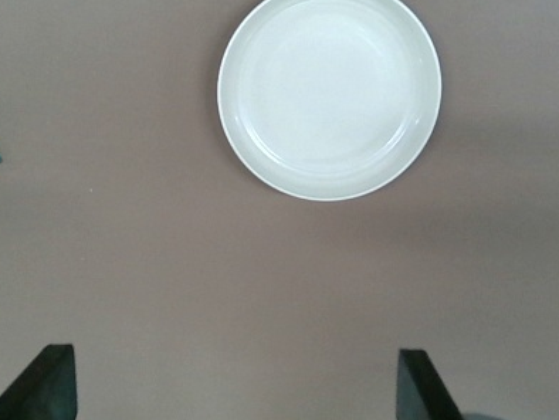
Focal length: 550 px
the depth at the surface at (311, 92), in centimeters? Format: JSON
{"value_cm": 49}
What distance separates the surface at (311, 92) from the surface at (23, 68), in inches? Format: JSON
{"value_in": 10}
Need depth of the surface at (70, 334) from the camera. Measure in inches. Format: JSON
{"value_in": 23}
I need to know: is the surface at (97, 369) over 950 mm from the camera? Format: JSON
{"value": false}
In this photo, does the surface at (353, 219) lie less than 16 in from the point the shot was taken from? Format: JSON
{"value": false}
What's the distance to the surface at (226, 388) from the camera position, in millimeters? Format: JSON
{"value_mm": 613}
